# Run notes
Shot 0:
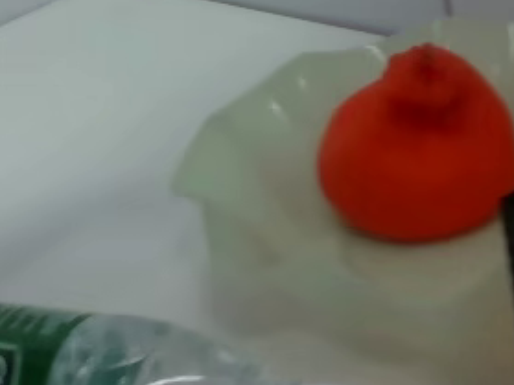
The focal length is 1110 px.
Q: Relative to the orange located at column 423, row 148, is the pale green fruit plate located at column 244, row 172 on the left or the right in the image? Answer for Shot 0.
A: Left.
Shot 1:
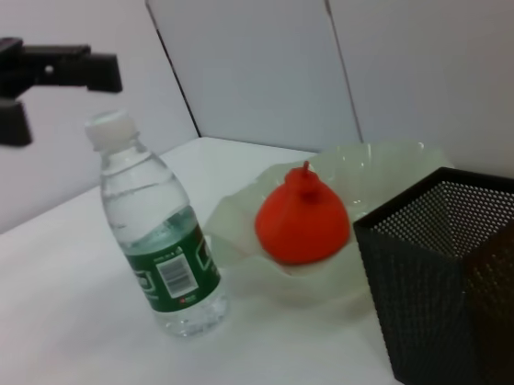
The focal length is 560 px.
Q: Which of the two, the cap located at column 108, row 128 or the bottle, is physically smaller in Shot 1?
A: The cap.
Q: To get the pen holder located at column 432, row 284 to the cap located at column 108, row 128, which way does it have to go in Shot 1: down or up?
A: Up.
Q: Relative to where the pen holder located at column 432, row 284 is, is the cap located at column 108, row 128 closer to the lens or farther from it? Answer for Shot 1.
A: Farther.
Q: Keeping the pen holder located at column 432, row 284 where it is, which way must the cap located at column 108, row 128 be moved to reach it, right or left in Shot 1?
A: Right.
